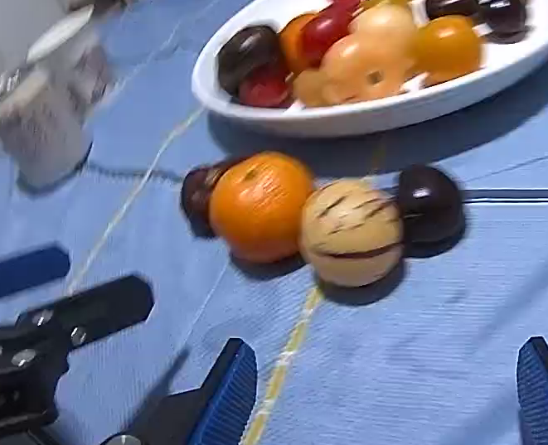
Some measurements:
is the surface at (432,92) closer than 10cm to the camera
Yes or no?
no
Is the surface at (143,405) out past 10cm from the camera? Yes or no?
yes
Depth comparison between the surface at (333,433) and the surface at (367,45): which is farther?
The surface at (367,45) is farther.
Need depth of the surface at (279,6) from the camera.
Approximately 38.9cm.
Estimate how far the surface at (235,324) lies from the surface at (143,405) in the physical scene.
It's about 5.4cm.
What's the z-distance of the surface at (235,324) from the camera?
It's 21.2cm away.
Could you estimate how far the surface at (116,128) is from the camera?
40.9cm, roughly.
